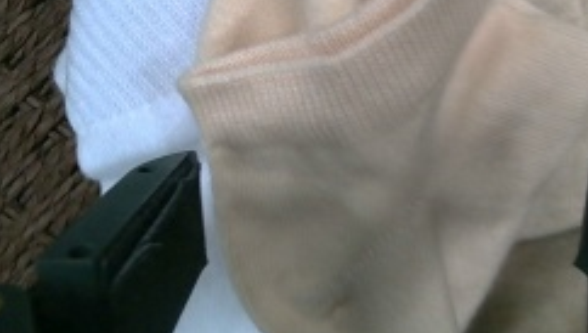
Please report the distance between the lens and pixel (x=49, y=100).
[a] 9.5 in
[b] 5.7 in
[b]
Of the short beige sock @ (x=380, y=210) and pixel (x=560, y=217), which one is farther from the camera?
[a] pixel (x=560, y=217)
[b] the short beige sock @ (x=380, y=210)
[a]
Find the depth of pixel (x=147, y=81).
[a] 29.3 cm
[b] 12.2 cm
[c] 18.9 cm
[b]
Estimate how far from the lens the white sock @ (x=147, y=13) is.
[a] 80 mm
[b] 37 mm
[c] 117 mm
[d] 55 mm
[c]
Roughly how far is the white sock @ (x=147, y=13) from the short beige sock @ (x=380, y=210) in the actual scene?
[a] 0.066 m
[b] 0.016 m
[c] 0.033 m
[a]
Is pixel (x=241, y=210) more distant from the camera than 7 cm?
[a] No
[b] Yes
[b]
